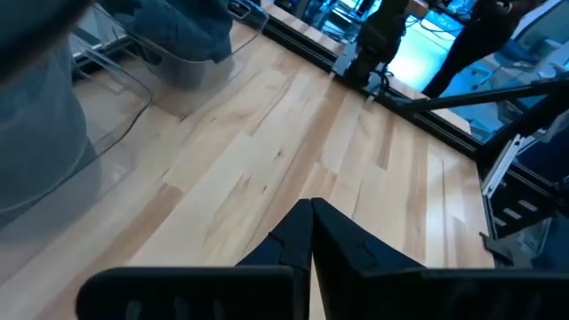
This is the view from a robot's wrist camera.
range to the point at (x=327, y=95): 0.635 m.
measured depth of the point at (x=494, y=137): 0.672 m.
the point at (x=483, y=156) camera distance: 0.694 m.
